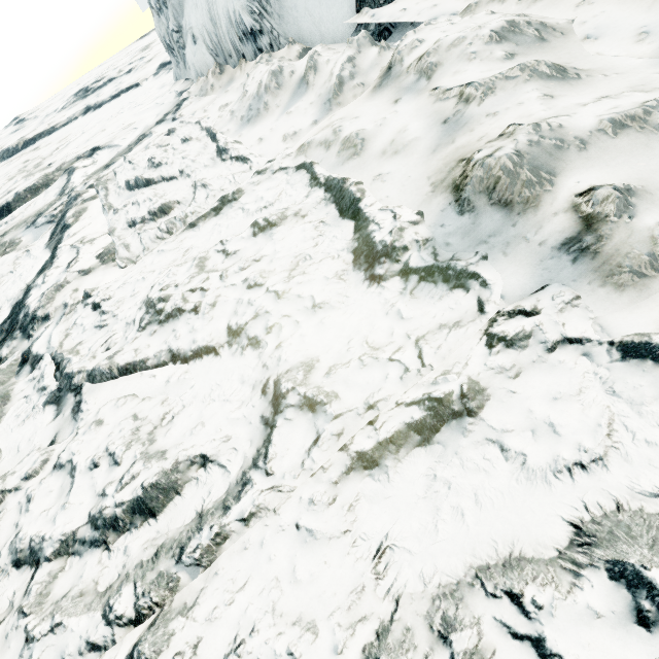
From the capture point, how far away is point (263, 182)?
7.37m

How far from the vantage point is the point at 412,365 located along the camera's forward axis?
12.4 ft

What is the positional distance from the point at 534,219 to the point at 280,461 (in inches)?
163

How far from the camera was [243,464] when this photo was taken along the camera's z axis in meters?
3.89

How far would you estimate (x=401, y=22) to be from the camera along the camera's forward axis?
9469 millimetres

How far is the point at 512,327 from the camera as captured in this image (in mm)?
3537

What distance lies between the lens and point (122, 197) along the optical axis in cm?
1006

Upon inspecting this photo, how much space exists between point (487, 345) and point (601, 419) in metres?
1.14

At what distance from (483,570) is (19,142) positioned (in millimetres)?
30648

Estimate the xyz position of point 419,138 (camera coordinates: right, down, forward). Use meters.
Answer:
(1.56, -3.32, 5.72)

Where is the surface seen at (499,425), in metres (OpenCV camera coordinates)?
(1.64, 0.93, 3.17)

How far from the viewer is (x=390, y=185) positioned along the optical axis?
220 inches

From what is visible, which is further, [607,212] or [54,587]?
[54,587]

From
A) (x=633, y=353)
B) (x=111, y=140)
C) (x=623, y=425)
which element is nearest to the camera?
(x=623, y=425)

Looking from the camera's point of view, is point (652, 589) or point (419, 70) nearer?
point (652, 589)

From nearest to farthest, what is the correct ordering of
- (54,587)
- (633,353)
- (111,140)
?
(633,353)
(54,587)
(111,140)

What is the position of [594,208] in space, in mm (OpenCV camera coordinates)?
(2892, -1320, 3594)

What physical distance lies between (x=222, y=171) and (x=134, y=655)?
8911 millimetres

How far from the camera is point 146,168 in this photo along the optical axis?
10180 millimetres

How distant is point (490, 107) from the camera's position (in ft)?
16.8

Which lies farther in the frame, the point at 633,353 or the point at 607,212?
the point at 607,212

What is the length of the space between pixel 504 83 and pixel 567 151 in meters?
1.98

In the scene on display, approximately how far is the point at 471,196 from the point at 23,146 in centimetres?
2795
